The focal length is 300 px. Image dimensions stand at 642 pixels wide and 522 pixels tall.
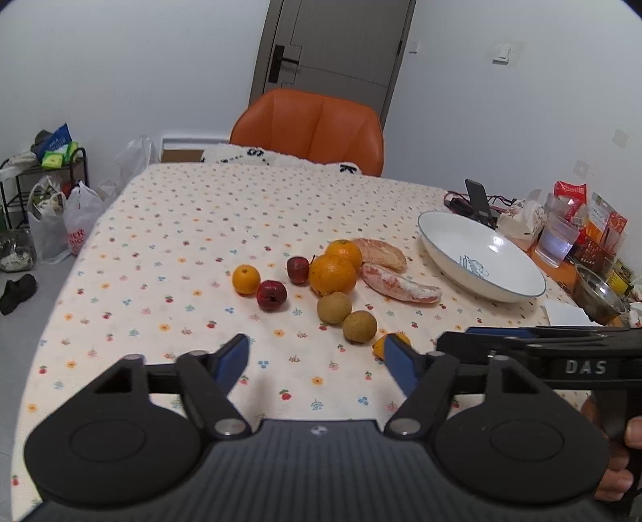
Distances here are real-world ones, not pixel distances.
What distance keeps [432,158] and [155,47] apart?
164.6 cm

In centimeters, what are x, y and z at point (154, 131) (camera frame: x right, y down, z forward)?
(-95.3, -79.5, 140.9)

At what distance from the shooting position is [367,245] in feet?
1.08

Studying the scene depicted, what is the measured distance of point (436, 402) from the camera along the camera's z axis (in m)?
0.07

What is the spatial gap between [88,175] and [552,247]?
7.186ft

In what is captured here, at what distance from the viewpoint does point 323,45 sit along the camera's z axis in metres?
1.40

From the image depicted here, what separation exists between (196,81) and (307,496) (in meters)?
1.81

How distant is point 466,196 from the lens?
0.77 m

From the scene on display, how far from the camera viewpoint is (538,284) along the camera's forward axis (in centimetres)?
32.9

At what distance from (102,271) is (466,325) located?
36.7 cm

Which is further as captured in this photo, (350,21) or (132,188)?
(350,21)

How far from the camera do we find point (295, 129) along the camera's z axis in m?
0.88

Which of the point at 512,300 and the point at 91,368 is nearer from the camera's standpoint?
the point at 91,368

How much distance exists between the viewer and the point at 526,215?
499 mm

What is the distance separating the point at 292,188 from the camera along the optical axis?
0.49 meters

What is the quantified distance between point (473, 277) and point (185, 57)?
1734 mm

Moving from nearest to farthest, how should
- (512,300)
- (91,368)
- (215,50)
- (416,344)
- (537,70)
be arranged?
1. (91,368)
2. (416,344)
3. (512,300)
4. (537,70)
5. (215,50)

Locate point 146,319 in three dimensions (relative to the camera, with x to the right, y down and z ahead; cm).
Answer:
(-13.4, 4.0, 20.3)

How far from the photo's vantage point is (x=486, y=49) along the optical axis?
0.94 m

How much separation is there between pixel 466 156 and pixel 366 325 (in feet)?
4.27

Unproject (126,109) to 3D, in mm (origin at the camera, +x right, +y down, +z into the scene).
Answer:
(-1091, -904, 1261)

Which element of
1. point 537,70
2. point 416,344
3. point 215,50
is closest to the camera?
point 416,344

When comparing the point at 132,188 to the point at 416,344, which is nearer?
the point at 416,344
